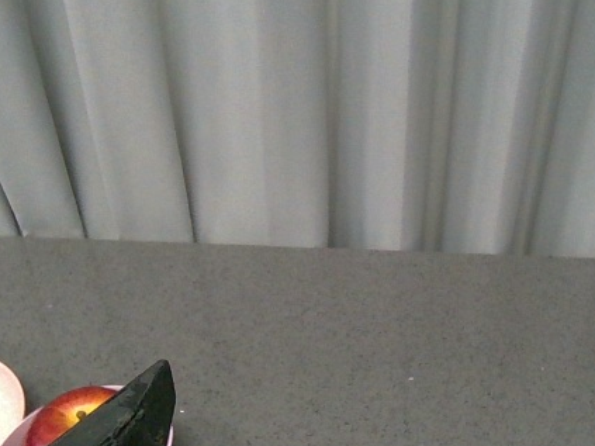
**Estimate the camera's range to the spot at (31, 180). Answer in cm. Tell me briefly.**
Its depth is about 70 centimetres.

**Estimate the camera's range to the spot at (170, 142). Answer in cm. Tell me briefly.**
Its depth is about 67 centimetres.

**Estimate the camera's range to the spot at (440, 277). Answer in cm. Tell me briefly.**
Its depth is about 64 centimetres.

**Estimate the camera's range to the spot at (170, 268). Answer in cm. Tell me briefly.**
Its depth is about 69 centimetres.

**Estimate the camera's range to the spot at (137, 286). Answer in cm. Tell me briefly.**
Its depth is about 66 centimetres.

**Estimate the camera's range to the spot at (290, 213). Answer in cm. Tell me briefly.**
Its depth is about 70 centimetres.

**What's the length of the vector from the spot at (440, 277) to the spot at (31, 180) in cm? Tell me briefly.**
Roughly 50 centimetres.

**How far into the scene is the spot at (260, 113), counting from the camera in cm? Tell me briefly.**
It's about 64 centimetres away.

